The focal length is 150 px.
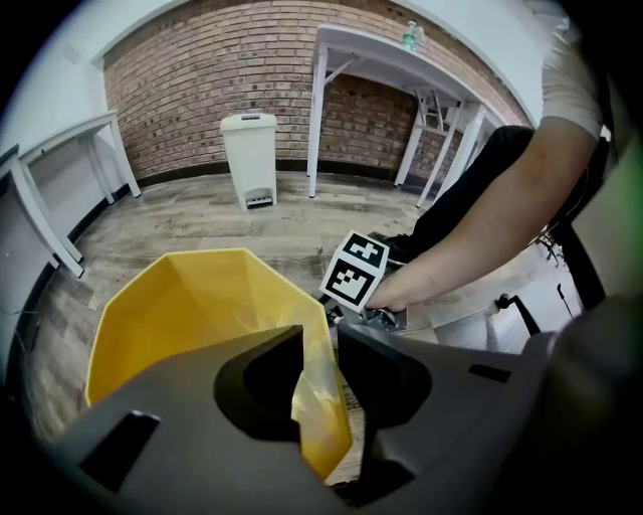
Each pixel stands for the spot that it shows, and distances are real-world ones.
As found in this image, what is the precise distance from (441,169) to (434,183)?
0.516 ft

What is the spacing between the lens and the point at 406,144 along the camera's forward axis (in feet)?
3.262

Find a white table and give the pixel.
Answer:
(402, 71)

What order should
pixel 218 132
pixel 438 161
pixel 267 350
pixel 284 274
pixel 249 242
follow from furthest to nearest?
pixel 218 132 > pixel 438 161 > pixel 249 242 > pixel 284 274 > pixel 267 350

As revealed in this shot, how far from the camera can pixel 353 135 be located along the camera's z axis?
37.23 inches

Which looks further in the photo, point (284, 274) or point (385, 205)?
point (385, 205)

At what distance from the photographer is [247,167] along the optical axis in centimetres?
52.9

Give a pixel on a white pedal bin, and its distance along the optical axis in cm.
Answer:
(250,156), 49.6 cm

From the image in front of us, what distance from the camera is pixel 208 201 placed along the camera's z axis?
71.0 cm

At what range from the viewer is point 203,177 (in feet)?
3.113

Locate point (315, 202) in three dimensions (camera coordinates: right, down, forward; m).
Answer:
(-0.033, -0.269, 0.777)

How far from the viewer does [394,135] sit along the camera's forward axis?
3.100ft

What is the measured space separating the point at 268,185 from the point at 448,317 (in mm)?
876

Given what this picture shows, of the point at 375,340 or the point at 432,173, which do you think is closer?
the point at 375,340

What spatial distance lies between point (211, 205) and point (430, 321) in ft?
3.529

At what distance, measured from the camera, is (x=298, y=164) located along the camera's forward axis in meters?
1.057

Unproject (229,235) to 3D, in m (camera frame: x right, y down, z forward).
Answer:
(-0.370, -0.070, 0.549)

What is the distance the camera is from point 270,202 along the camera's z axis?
721 mm

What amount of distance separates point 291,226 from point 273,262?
19.6 cm
